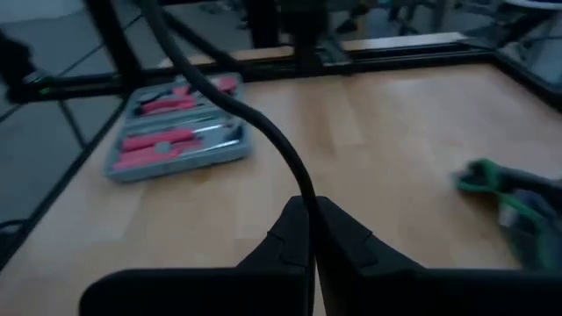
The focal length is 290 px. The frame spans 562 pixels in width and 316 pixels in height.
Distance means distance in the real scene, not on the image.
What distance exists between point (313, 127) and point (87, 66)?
3.465 meters

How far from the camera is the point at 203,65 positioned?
2.036 ft

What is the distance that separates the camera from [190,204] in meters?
0.349

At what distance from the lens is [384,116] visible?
1.509 feet

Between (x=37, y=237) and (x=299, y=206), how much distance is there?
38.3 centimetres

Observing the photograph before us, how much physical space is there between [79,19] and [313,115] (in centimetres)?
563.5

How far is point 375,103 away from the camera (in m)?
0.492

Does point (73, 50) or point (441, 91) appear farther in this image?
point (73, 50)

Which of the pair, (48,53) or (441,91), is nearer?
(441,91)

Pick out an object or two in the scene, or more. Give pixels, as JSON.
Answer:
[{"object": "thin black cord", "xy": [264, 124]}]

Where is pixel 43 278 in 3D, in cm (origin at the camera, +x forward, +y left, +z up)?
(28.9, 24.6, -12.2)

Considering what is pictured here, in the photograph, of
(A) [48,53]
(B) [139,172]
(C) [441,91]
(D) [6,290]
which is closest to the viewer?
(D) [6,290]

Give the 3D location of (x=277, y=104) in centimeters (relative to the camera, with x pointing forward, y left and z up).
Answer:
(51.5, 1.0, 10.0)

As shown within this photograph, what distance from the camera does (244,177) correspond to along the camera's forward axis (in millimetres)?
378

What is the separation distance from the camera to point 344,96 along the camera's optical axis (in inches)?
20.30

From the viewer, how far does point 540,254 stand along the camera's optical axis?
23.9cm

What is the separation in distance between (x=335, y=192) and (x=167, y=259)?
200 mm

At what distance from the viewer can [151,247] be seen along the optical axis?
30.8 cm
